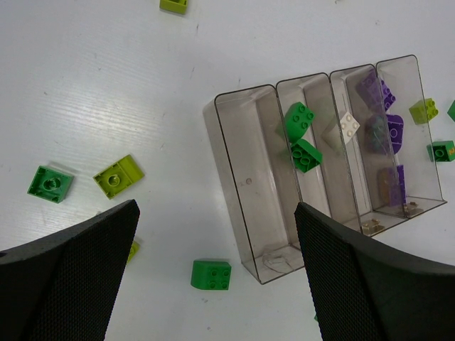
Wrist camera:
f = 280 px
Operator: To grab the green brick located at (210, 275) from the side while staying clear of the dark green lego located at (307, 156), approach from its right or left side, camera's view?
Options: left | right
Robot: left
Operator: Putting the dark green lego located at (307, 156) into the spot the green brick located at (210, 275) currently occupies means moving it which way in the image, right or left?
Options: right | left
Robot: left
